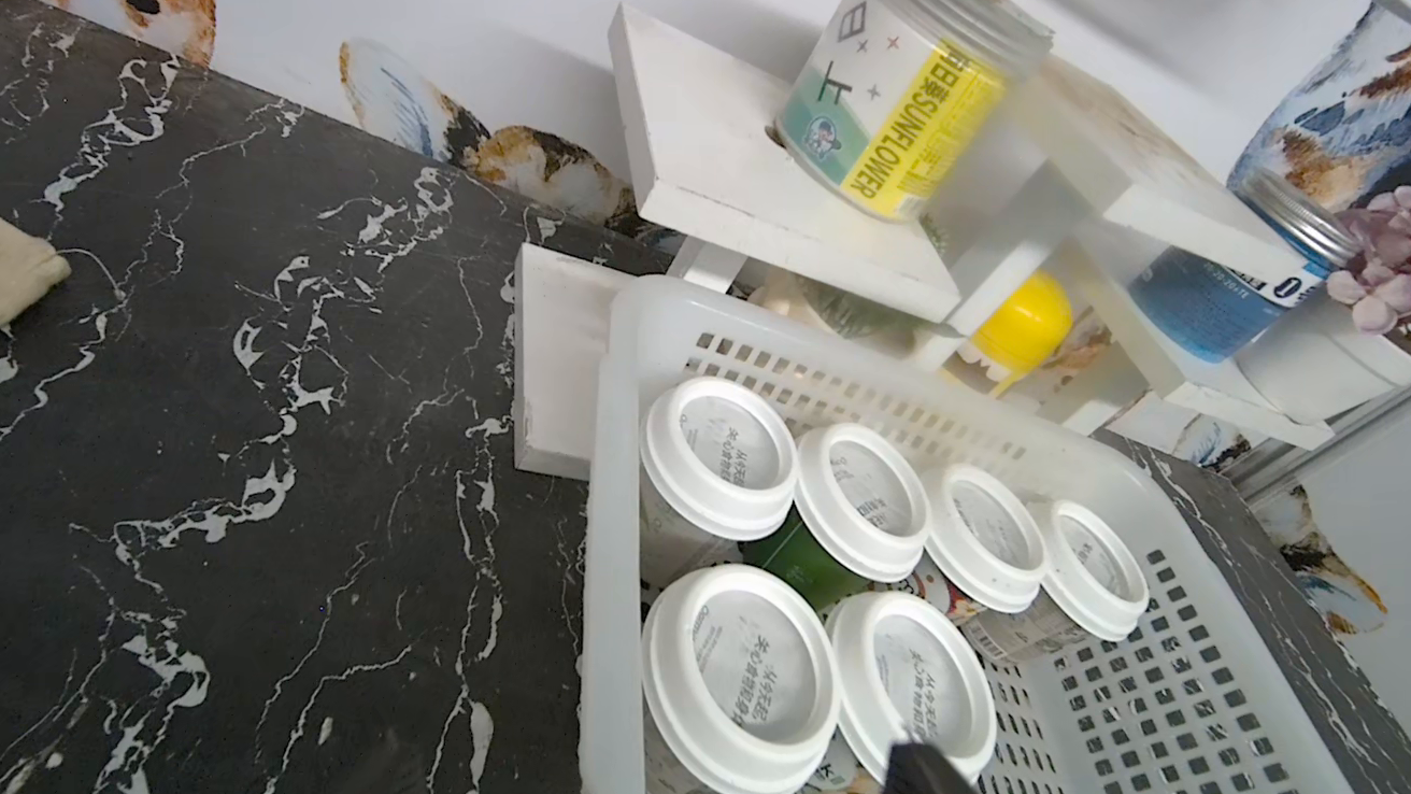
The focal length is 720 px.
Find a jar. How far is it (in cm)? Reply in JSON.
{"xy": [922, 50], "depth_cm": 28.1}
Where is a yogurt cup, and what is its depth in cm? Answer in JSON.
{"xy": [735, 650], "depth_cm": 24.4}
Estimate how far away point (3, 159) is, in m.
0.335
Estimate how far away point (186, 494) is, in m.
0.277
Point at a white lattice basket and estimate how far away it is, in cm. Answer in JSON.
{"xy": [1166, 784], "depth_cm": 35.2}
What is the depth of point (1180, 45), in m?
0.479
